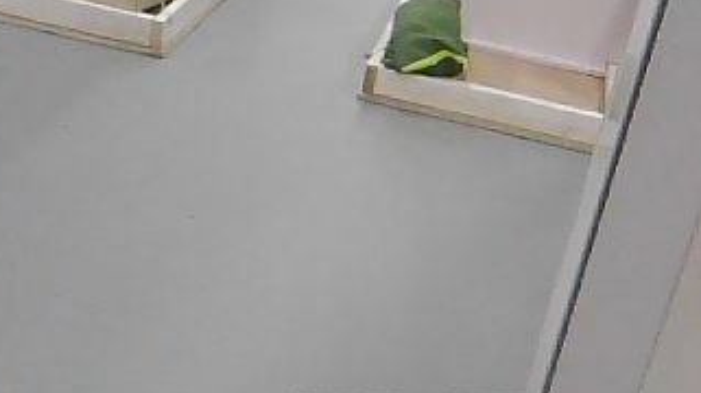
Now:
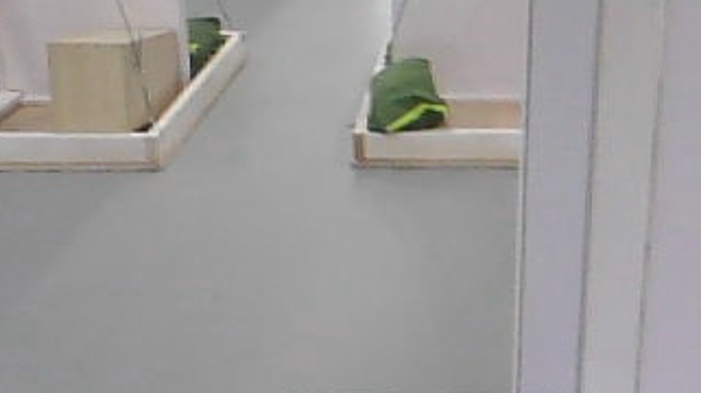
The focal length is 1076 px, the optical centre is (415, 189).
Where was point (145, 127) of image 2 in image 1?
[154, 9]
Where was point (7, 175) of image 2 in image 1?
[2, 28]
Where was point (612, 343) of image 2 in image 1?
out of view
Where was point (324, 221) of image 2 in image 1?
[317, 154]
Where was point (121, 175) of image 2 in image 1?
[119, 54]
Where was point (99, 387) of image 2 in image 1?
[49, 296]
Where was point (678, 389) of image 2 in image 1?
out of view
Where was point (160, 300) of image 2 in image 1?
[132, 208]
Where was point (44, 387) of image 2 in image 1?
out of view
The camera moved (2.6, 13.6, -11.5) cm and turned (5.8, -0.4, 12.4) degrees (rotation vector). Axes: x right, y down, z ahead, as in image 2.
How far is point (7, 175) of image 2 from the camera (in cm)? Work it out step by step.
In image 1: (2, 28)
Lens distortion: small
Without the rotation = (2, 28) rotated by (-5.8, 0.4, -12.4) degrees = (0, 228)
Disparity in y = 228 - 175 = 53 px
Pixels from centre = 228 - 189 = 39 px
Depth = (focal length × move down - pixels from centre × move ahead) / disparity = (1076 × 13.6 - 39 × (-11.5)) / 53 = (14633.6 - (-448.5)) / 53 = 15082.1 / 53 = 284.6 cm
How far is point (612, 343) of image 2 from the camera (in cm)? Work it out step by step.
In image 1: out of view, so can't triangulate
Depth by eye ≈ 57.4 cm
